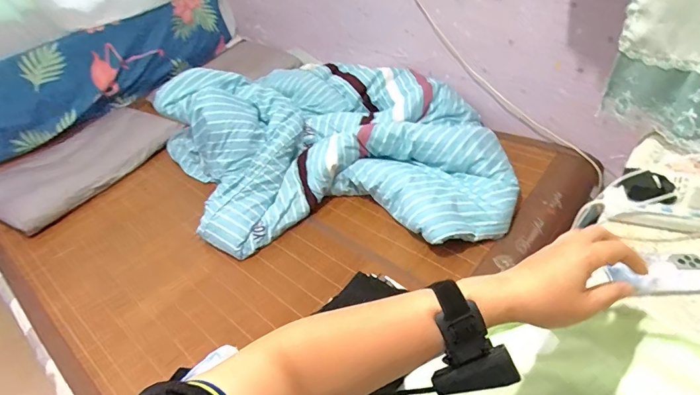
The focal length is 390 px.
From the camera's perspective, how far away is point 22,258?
138.1 cm

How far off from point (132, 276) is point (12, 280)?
0.391m

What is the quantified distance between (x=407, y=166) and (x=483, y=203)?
26.7 cm

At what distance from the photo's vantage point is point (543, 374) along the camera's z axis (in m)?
0.415

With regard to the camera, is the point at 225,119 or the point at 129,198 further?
the point at 129,198

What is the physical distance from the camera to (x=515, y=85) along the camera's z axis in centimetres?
144.2

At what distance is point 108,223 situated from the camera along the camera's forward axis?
1467mm

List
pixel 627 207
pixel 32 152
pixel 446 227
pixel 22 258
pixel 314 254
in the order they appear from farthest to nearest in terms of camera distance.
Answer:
pixel 32 152, pixel 22 258, pixel 314 254, pixel 446 227, pixel 627 207

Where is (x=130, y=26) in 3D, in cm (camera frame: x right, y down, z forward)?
(-102.2, -79.4, 182.2)

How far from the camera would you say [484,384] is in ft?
1.070

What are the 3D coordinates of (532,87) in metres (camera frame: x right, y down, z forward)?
(0.662, -0.399, 1.419)

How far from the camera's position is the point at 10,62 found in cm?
161.2

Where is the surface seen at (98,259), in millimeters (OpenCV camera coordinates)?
(-850, 209, 1327)

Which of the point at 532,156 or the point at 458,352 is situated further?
the point at 532,156

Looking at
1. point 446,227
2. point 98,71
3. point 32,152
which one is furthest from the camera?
point 98,71

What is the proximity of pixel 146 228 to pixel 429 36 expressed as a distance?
131.3cm

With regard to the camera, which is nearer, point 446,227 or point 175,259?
point 446,227

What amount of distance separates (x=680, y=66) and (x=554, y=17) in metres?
0.568

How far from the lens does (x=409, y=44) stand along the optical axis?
1604mm

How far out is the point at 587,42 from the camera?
118.7 centimetres

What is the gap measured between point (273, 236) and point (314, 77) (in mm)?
753

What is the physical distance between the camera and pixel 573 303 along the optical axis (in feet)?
1.030

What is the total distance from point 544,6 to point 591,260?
1.203 meters
